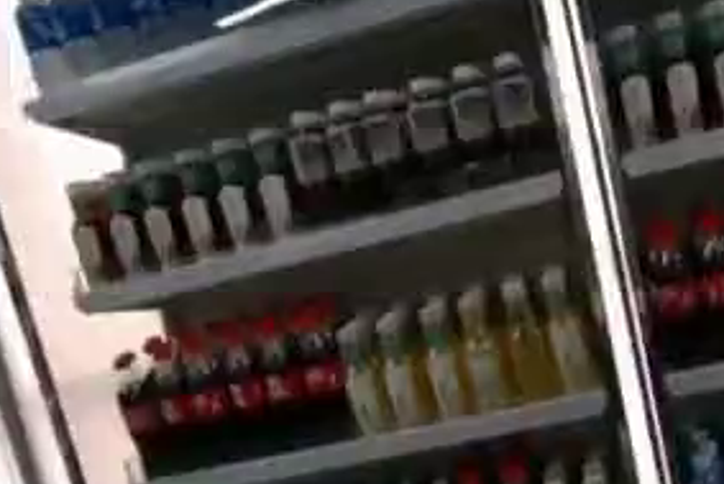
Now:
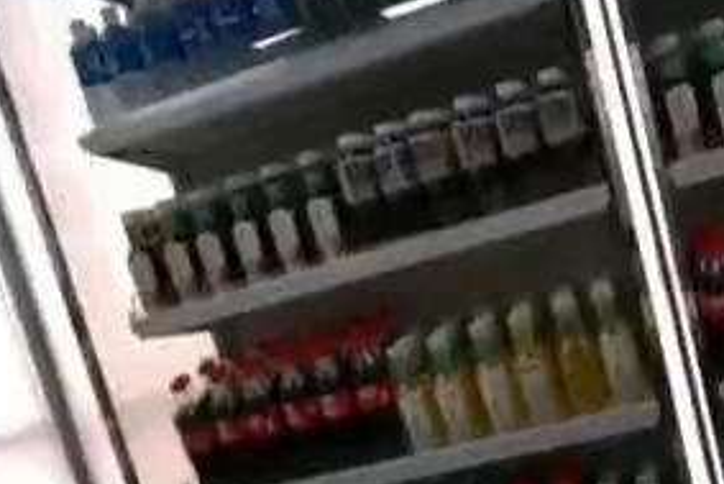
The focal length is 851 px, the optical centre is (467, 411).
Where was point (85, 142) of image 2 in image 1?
[30, 109]
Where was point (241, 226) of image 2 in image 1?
[191, 202]
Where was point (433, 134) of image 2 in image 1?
[388, 115]
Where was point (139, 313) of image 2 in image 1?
[82, 288]
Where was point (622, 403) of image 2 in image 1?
[571, 391]
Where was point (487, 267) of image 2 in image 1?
[436, 251]
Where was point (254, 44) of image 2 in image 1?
[208, 17]
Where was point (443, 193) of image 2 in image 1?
[396, 175]
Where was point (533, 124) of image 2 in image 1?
[488, 109]
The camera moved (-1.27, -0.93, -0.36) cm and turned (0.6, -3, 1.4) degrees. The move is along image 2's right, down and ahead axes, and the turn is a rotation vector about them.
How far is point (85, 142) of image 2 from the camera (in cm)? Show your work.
Same point in image 1: (30, 109)
Lens distortion: small
Without the rotation = (30, 109) rotated by (-0.6, 3, -1.4) degrees = (79, 136)
Parallax in x = 79 - 85 = -6 px, too small to triangulate
Depth ~ 154.8 cm
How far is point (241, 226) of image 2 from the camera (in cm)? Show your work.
Same point in image 1: (191, 202)
Lens distortion: small
Without the rotation = (191, 202) rotated by (-0.6, 3, -1.4) degrees = (235, 221)
Parallax in x = 235 - 241 = -6 px, too small to triangulate
Depth ~ 149.3 cm
